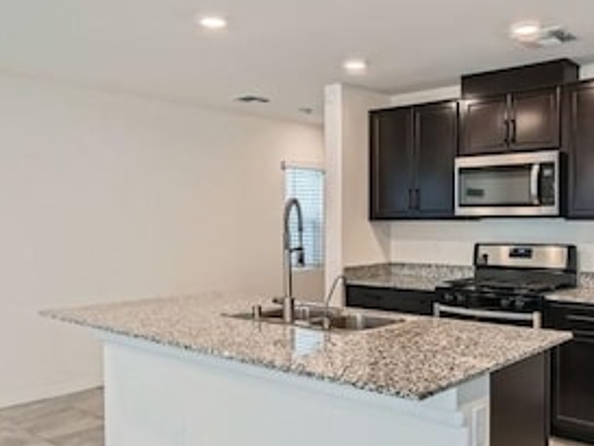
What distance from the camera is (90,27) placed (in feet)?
11.5

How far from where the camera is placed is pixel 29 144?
4828 mm

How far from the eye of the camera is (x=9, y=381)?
4761mm

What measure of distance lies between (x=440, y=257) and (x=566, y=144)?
143 centimetres

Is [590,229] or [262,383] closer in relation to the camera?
[262,383]

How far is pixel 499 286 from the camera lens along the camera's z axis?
13.5 ft

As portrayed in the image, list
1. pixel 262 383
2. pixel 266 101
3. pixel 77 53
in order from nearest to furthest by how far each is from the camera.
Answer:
1. pixel 262 383
2. pixel 77 53
3. pixel 266 101

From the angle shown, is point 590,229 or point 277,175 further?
point 277,175

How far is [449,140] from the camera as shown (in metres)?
4.62

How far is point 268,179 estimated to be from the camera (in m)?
6.52

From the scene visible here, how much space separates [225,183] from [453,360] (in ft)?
14.3

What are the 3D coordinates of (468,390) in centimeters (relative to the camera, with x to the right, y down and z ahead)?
(55, 53, 199)

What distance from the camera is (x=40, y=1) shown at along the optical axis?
10.1 ft

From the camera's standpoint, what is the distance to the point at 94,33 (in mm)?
3632

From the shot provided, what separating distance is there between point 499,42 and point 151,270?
3425mm

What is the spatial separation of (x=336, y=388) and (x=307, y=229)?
15.9 ft

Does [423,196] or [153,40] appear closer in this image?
[153,40]

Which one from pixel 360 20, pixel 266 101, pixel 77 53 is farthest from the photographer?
pixel 266 101

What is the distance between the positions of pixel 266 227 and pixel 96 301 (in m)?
1.93

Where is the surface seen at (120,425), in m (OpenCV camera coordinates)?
(-0.92, 1.07, 3.40)

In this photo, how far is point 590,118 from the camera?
12.7 feet

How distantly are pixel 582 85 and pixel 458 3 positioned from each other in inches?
55.4

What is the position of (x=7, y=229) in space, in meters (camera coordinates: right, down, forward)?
(-2.08, 0.05, 4.72)
